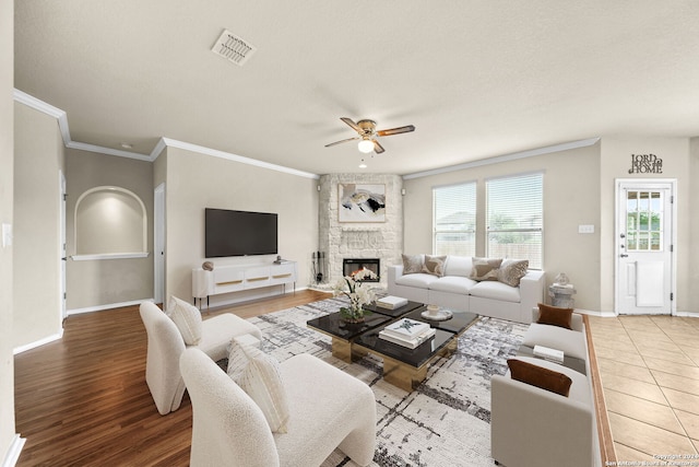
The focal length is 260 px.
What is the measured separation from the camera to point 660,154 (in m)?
3.94

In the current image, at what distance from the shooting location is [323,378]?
5.09 feet

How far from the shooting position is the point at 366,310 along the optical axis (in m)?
3.13

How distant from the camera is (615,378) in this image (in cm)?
235

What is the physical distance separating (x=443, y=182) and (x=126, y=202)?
618 cm

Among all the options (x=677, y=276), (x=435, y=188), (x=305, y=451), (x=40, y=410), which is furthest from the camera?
(x=435, y=188)

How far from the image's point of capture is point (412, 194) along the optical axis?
20.7ft

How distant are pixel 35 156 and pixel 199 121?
1736mm

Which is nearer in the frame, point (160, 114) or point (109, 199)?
point (160, 114)

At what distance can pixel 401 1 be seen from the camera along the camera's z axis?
1612 mm

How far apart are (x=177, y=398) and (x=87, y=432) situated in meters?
0.50

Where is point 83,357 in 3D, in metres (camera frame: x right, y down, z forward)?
(-2.72, 1.26, 2.71)

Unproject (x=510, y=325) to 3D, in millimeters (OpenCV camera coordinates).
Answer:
(2218, 1263, 3641)

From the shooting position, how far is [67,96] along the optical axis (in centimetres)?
274

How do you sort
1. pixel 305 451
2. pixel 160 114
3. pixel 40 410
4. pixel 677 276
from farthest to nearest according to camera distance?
pixel 677 276 → pixel 160 114 → pixel 40 410 → pixel 305 451

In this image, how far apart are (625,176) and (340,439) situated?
5.37 meters

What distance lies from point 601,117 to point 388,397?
4.05m

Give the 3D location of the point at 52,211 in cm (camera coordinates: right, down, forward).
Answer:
(-349, -26, 311)

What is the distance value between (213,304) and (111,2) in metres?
4.03

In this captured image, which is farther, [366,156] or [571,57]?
[366,156]

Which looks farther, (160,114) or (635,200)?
(635,200)

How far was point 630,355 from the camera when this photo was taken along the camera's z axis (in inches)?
108

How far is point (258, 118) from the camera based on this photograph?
3254 mm
